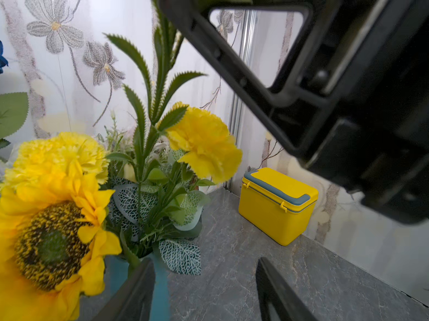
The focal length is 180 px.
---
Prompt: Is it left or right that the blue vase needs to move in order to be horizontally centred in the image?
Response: right

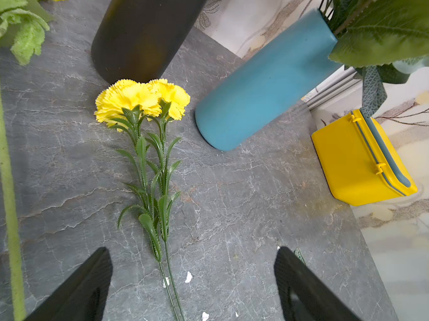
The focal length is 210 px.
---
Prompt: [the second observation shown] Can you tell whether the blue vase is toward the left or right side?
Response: right

